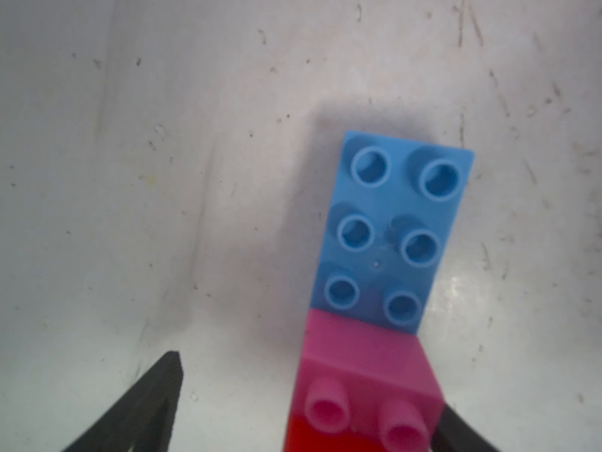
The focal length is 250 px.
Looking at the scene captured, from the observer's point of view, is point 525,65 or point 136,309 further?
point 136,309

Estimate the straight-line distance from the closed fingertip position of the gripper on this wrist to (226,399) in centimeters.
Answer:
4.1

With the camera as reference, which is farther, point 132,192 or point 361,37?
point 132,192

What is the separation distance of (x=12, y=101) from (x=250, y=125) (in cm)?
10.4

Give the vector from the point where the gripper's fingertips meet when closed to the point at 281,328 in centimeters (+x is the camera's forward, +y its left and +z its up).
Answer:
(0.7, 0.1, 1.1)

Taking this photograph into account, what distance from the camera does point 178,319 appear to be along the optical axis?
4.26 inches

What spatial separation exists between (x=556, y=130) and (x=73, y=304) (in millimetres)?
195

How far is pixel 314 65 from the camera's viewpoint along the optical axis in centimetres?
8.0

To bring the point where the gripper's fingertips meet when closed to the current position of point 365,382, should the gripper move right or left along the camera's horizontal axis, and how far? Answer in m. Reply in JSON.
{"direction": "right", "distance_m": 0.022}

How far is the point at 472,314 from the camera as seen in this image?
0.09 m

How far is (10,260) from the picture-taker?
11.5 centimetres

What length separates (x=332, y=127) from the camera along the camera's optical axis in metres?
0.08

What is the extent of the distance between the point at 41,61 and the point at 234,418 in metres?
0.16

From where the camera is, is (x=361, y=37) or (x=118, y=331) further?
(x=118, y=331)

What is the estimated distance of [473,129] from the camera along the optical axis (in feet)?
0.26

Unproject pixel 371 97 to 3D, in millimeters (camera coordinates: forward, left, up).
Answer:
(80, -21, 37)

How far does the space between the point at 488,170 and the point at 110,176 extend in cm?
13.5

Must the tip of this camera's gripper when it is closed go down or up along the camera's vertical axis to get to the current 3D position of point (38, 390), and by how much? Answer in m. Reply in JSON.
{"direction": "down", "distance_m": 0.037}

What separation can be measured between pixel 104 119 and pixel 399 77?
10.7 centimetres

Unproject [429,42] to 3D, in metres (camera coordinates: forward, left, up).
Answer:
(0.075, -0.037, 0.049)

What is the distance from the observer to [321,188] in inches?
3.46

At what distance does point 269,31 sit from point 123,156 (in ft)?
0.23

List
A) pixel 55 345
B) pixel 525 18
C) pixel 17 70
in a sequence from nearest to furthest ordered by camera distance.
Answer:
pixel 525 18, pixel 17 70, pixel 55 345

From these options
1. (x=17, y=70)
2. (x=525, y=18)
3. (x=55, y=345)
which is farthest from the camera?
(x=55, y=345)

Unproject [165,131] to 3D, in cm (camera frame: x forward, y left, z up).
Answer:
(9.1, 5.1, 3.3)

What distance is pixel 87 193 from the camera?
101 millimetres

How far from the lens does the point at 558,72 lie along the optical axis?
2.88 inches
